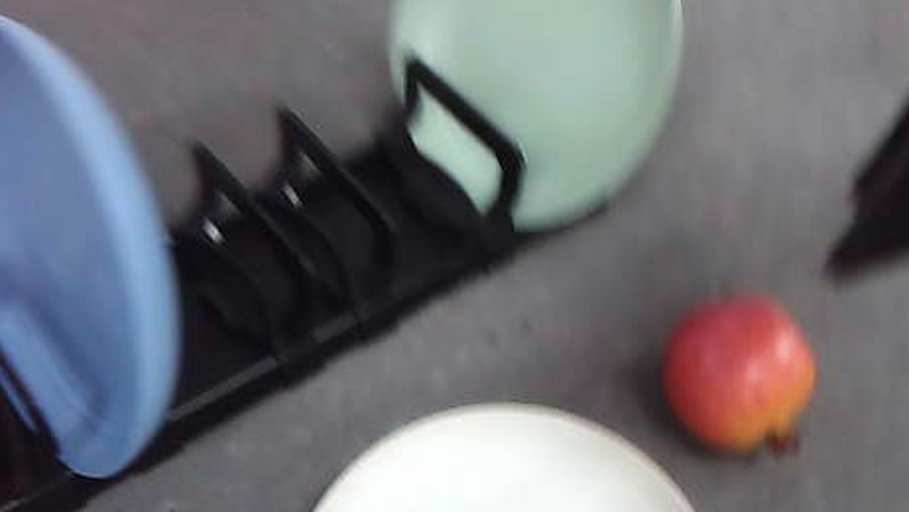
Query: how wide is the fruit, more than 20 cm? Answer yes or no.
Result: no
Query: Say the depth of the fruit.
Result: 46 cm
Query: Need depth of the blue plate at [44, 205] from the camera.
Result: 42 cm
